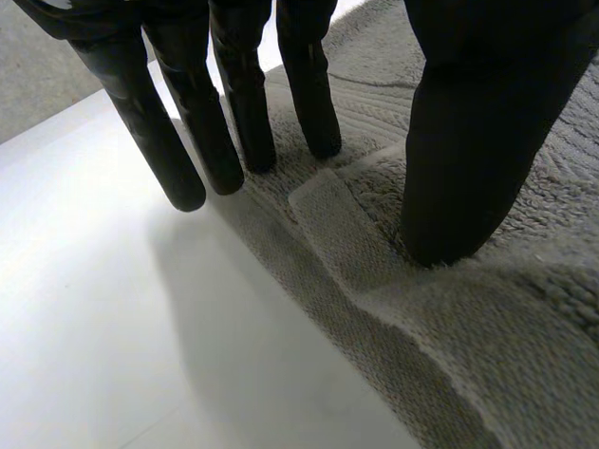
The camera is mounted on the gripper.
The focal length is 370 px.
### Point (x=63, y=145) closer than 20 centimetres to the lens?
No

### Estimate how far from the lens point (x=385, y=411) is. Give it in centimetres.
About 8.4 centimetres

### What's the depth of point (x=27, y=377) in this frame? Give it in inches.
About 5.4 inches

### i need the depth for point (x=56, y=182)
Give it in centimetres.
About 30.0 centimetres

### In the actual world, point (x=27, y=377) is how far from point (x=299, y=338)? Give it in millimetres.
About 109 millimetres

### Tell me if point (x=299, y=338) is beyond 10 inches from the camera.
No

